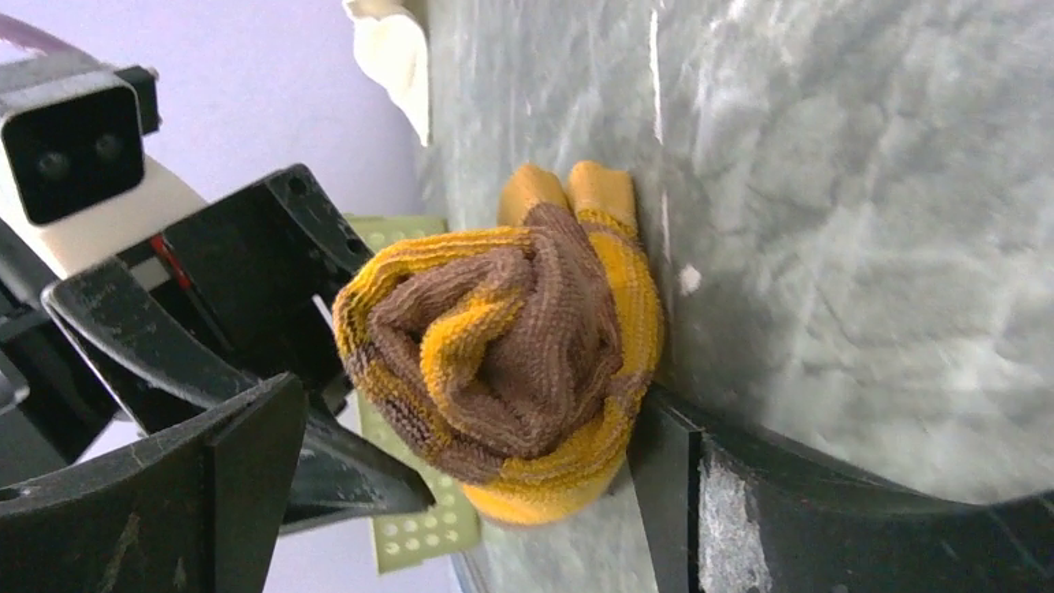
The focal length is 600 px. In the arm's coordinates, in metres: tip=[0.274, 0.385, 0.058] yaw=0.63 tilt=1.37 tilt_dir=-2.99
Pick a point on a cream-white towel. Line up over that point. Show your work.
Cream-white towel: pixel (391, 58)
Where the gripper would land: (650, 374)
Offset right in the image ≈ -0.419 m
Offset up in the image ≈ 0.085 m
Image right, in the arm's axes = (cos(yaw), sin(yaw)) = (cos(0.63), sin(0.63)) = (0.808, 0.589)
Image up, in the arm's axes = (-sin(yaw), cos(yaw)) = (-0.589, 0.808)
Move = offset right × image right + offset up × image up = -0.419 × (0.808, 0.589) + 0.085 × (-0.589, 0.808) = (-0.389, -0.178) m
Goal = tip + move = (0.274, 0.385) + (-0.389, -0.178) = (-0.115, 0.207) m
Distance to move = √((-0.389)² + (-0.178)²) = 0.428 m
Already lined up (within 0.02 m)? 0.428 ≥ 0.02, so no
